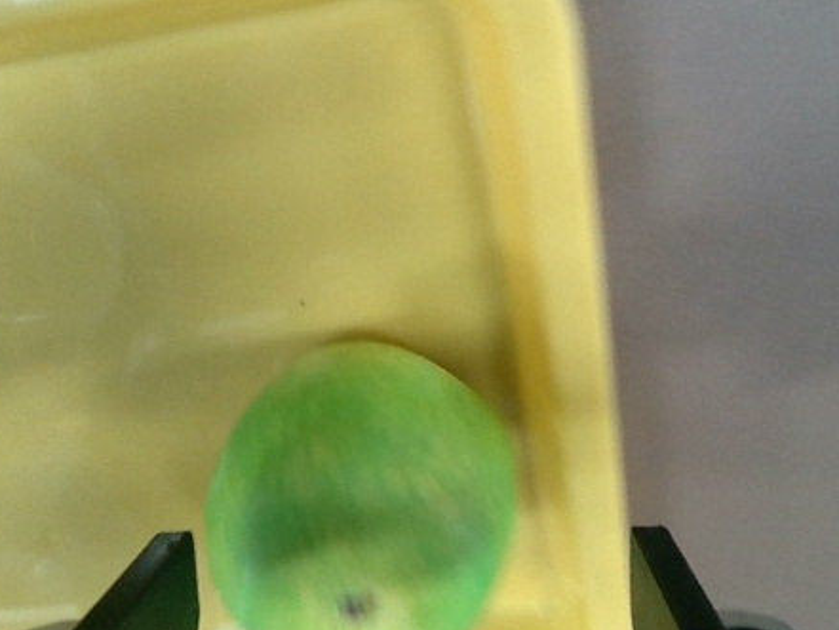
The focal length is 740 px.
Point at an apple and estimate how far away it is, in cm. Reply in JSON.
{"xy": [366, 511], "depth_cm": 16.6}
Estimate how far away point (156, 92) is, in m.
0.176
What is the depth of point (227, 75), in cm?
17.3
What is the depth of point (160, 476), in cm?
23.7
